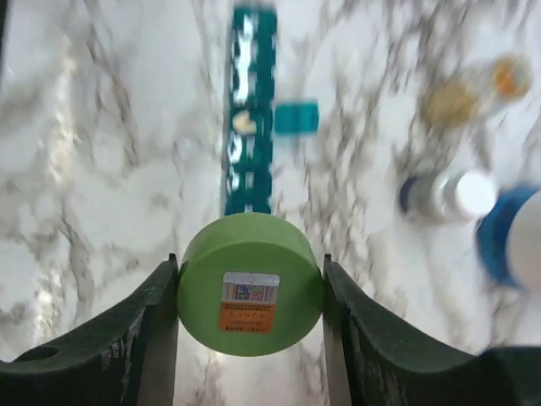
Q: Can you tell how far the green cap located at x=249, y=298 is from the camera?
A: 13.8cm.
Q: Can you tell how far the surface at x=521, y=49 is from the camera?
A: 47.1cm.
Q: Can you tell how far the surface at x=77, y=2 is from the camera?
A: 37.1cm.
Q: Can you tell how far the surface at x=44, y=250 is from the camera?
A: 35.3cm.
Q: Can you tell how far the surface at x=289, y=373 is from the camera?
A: 39.1cm.
